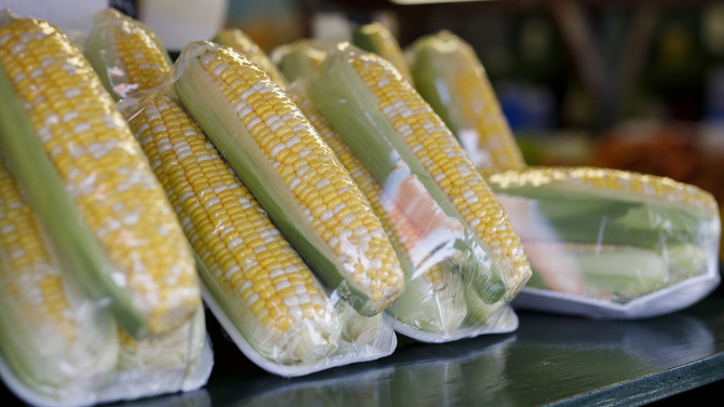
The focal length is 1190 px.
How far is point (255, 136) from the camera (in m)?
0.62
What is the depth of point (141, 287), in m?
0.54
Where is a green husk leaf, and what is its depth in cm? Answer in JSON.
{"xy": [259, 173], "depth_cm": 62.2}
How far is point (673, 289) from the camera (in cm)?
74.8
